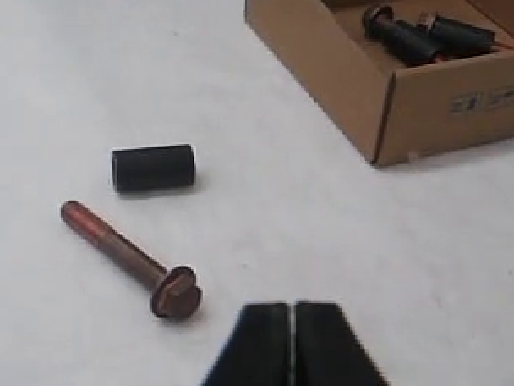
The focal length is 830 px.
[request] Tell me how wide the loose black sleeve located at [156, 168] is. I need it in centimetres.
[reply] Maybe 1.8 centimetres.
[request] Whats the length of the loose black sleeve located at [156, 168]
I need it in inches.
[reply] around 1.3 inches
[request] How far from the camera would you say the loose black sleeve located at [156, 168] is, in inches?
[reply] Roughly 13.5 inches from the viewpoint.
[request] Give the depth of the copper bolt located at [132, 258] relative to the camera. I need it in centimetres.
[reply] 30.3 centimetres.
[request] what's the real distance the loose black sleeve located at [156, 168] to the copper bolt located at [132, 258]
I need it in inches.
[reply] 2.0 inches
